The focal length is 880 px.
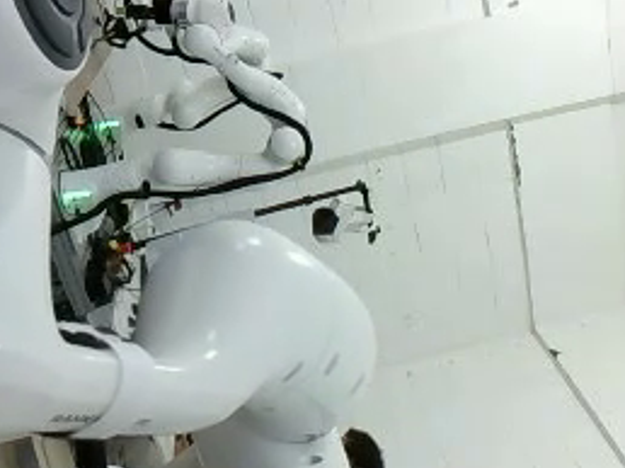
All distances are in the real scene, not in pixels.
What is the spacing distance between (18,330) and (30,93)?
8.8 centimetres

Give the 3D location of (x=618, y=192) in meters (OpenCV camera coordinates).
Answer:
(1.465, -0.211, 4.043)

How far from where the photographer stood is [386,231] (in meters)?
4.033

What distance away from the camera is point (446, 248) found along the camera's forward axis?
4.080m

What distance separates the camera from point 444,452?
11.482ft

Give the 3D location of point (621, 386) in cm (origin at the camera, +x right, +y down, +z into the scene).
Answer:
(136.2, 64.5, 366.2)

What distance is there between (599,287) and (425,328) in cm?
89.9

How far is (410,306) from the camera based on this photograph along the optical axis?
416.0 cm

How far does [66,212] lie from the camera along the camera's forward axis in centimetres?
236.4

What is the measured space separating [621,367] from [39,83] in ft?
12.723

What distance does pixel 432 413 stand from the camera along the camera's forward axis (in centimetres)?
378.4

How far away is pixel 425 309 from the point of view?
163.97 inches

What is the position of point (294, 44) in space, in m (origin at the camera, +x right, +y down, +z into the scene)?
(-0.071, -0.819, 3.758)

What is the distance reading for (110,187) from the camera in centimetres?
247.2

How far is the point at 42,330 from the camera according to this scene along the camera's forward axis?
32.5cm
